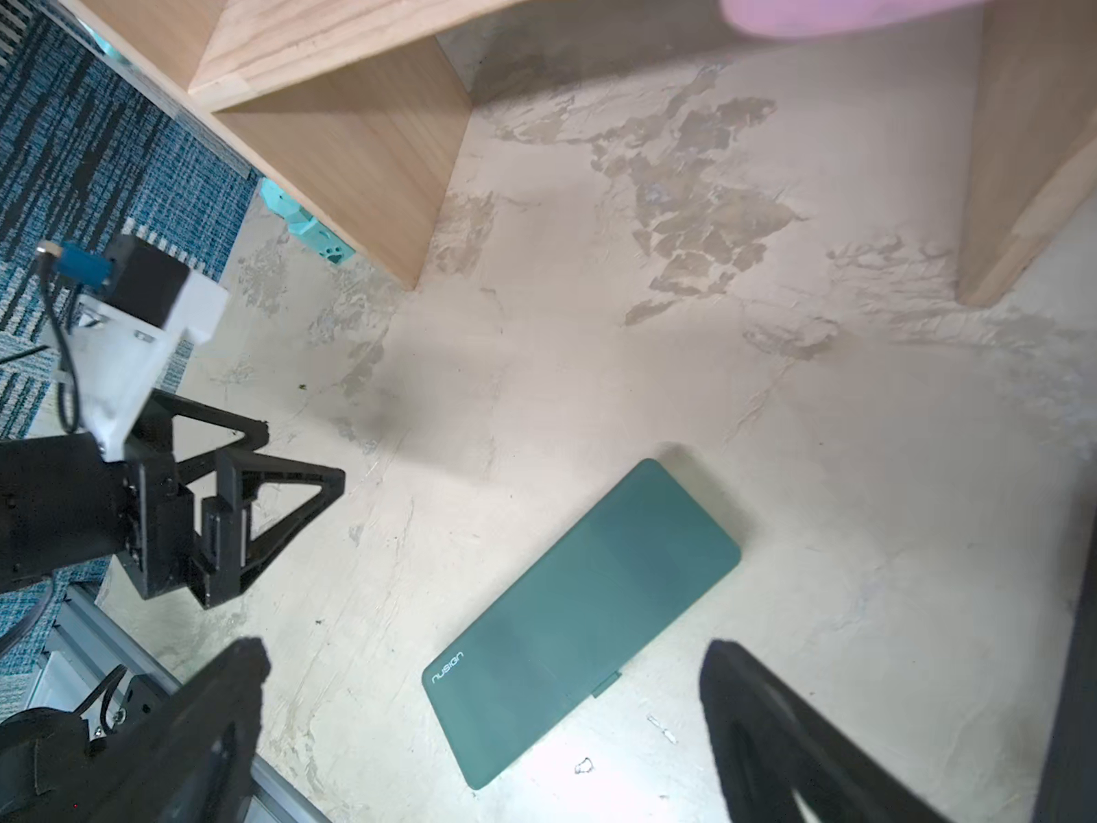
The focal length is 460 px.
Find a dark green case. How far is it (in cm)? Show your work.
Position in the image: (643, 555)
Opposite edges: (449, 741), (697, 504)
Apparent size = √((697 - 449)² + (741 - 504)²) = 343 px
Physical size ≈ 19.7 cm
Distance = focal length · physical size / apparent size = 460 · 19.7 / 343 = 26.4 cm
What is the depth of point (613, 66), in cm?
40.6
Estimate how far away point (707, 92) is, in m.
0.352
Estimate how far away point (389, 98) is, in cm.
38.7
